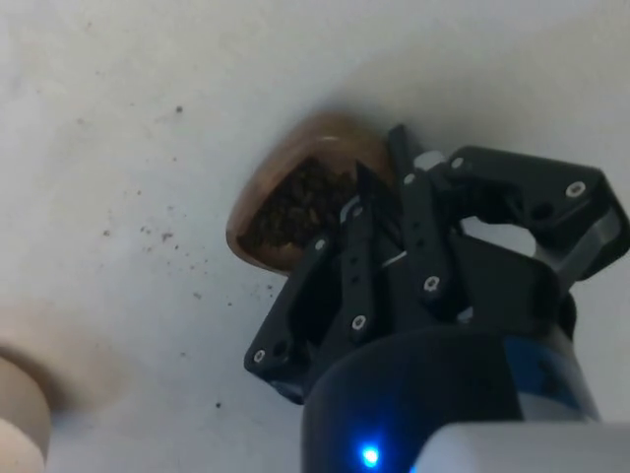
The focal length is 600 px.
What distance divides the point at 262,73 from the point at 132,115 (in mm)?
67

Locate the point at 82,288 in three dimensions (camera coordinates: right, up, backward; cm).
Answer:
(-14.2, -2.5, -36.4)

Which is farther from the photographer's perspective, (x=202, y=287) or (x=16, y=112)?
(x=202, y=287)

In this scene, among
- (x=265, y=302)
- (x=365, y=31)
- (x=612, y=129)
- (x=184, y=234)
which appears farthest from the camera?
(x=265, y=302)

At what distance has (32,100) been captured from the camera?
28.0cm

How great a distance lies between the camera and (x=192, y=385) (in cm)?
42.5

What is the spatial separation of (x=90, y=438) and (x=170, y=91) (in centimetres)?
32.2

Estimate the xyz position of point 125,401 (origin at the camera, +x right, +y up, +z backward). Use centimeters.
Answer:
(-14.0, -11.3, -44.2)

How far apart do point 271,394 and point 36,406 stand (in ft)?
0.506

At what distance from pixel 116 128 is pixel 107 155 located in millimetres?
17

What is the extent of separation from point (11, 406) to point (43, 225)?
125mm

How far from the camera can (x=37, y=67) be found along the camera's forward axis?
26.9 centimetres

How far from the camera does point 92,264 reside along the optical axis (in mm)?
350

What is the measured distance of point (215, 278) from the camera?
1.155 ft

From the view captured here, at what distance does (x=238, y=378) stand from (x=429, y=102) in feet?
0.783

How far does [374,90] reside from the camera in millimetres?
268

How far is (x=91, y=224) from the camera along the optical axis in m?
0.329

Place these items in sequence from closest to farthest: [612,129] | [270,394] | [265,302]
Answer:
[612,129] → [265,302] → [270,394]

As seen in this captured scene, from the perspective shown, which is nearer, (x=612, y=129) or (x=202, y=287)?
(x=612, y=129)

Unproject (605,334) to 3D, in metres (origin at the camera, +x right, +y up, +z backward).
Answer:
(0.175, -0.053, -0.366)

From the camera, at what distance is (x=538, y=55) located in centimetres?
25.4

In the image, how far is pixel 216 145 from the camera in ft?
0.956

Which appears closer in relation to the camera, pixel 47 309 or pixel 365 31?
pixel 365 31
